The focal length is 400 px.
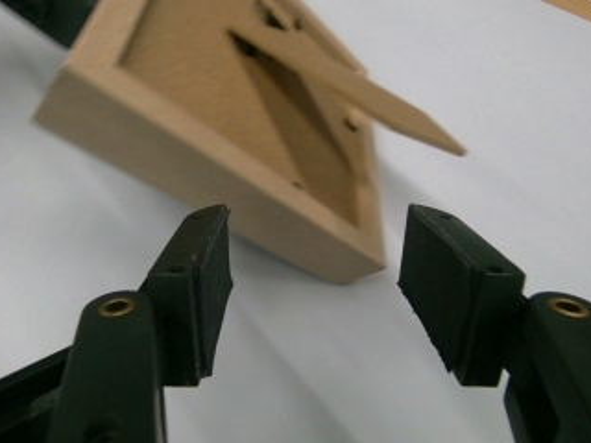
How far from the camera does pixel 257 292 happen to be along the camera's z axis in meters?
0.168

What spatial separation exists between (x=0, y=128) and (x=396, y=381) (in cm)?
22.2

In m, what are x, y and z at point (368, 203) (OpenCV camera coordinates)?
(0.029, -0.007, 0.164)

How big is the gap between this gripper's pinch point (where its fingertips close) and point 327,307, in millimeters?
63

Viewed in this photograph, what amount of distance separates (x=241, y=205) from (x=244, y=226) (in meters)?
0.018

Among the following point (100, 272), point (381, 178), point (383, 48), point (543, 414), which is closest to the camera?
point (543, 414)

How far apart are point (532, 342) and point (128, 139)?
9.7 cm

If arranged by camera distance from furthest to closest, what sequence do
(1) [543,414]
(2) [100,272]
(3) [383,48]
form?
(3) [383,48] > (2) [100,272] > (1) [543,414]

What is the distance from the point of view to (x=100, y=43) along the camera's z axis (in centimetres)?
9.7

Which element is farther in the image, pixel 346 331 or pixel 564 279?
pixel 564 279

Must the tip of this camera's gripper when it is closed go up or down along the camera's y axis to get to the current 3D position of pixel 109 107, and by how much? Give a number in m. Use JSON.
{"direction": "up", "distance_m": 0.032}

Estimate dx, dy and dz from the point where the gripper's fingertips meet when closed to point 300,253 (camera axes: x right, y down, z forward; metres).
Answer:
(-0.003, 0.006, 0.037)

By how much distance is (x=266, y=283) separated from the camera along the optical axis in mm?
170

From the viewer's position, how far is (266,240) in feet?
0.474

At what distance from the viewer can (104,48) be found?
0.310ft

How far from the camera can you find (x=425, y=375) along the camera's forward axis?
0.516 feet

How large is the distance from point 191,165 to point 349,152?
0.280 feet

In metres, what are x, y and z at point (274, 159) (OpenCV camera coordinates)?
(-0.008, -0.024, 0.153)

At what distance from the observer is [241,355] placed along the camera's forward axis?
0.505 feet

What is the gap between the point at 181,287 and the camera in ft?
0.211

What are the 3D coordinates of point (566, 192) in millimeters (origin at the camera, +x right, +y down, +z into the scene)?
(141, -15, 213)

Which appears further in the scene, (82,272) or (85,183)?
(85,183)

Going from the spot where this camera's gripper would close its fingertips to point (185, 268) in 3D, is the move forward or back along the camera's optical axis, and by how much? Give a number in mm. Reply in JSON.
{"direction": "back", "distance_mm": 46}

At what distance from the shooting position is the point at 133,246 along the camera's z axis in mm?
173

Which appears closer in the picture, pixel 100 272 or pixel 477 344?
pixel 477 344

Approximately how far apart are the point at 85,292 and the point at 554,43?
332 millimetres
